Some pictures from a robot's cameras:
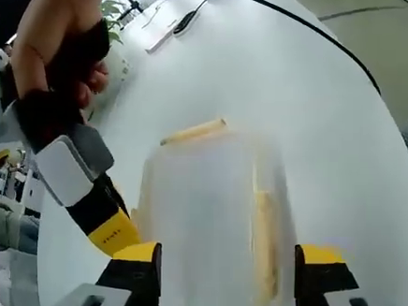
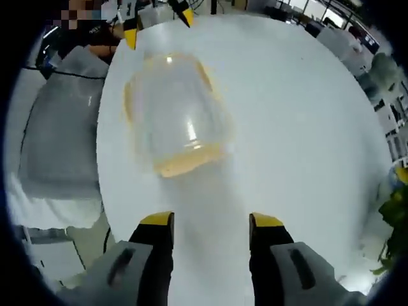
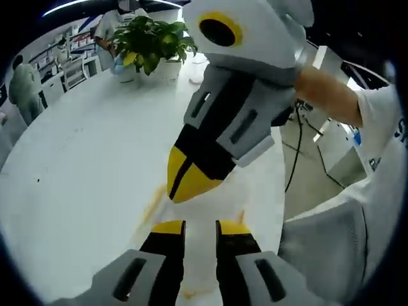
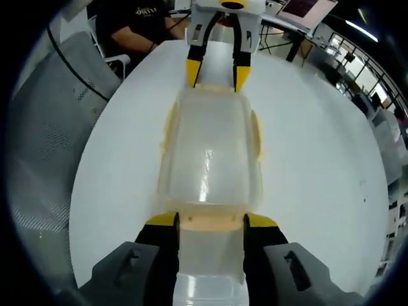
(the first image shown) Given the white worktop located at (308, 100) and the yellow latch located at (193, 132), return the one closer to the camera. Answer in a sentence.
Between the yellow latch located at (193, 132) and the white worktop located at (308, 100), the nearer to the camera turns out to be the white worktop.
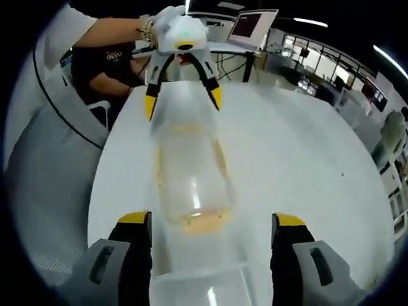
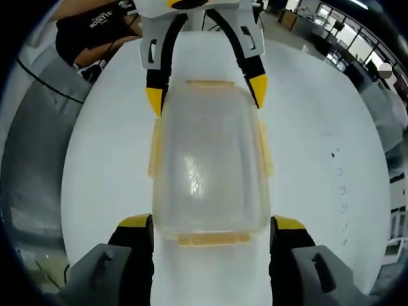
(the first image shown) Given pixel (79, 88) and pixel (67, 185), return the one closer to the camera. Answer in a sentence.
Of pixel (79, 88) and pixel (67, 185), the camera is closer to pixel (67, 185).
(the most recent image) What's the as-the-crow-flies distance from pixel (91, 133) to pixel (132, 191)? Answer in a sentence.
Pixel (132, 191) lies at a distance from pixel (91, 133) of about 6.2 inches.
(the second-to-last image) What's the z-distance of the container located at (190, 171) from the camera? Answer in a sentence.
From the lens, the container located at (190, 171) is about 8.5 inches away.
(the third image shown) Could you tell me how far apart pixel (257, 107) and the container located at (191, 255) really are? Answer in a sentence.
Taking depth into account, pixel (257, 107) and the container located at (191, 255) are 8.4 inches apart.
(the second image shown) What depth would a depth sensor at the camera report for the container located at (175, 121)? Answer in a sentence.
The z-distance from the camera to the container located at (175, 121) is 8.5 inches.
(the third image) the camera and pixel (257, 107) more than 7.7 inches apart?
No.
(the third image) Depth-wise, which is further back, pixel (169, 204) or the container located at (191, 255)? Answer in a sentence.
Of the pair pixel (169, 204) and the container located at (191, 255), the one farther out is pixel (169, 204).
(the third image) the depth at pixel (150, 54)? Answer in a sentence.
Pixel (150, 54) sits 14.0 inches from the camera.
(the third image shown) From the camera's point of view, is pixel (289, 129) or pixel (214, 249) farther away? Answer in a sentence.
Of pixel (214, 249) and pixel (289, 129), the more distant from the viewpoint is pixel (289, 129).
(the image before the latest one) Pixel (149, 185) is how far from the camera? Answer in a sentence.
Pixel (149, 185) appears at a camera distance of 7.6 inches.
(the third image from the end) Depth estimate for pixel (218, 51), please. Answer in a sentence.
From where the picture was taken, pixel (218, 51) is about 11.4 inches away.
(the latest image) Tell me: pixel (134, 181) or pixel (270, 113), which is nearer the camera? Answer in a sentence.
Between pixel (134, 181) and pixel (270, 113), the one more in the foreground is pixel (134, 181).
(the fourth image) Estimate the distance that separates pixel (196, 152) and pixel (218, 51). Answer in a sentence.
A string stretched from pixel (196, 152) to pixel (218, 51) would measure 12.4 inches.
